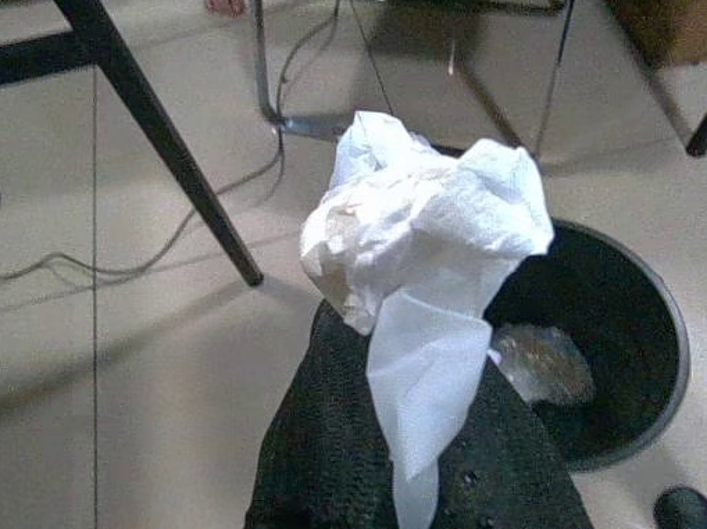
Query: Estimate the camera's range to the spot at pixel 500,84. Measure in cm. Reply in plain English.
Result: The estimated depth of the spot at pixel 500,84 from the camera is 95.2 centimetres.
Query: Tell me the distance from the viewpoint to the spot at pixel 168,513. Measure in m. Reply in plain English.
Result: The distance from the camera to the spot at pixel 168,513 is 0.705 metres.
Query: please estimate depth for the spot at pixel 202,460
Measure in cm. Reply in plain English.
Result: Measured from the camera, the spot at pixel 202,460 is 73.2 centimetres away.
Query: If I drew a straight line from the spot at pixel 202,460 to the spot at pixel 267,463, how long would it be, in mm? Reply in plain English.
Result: A straight line from the spot at pixel 202,460 to the spot at pixel 267,463 would be 729 millimetres long.
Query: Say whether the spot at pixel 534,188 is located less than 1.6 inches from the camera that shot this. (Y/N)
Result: N
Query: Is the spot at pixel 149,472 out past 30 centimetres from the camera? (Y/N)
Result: Y
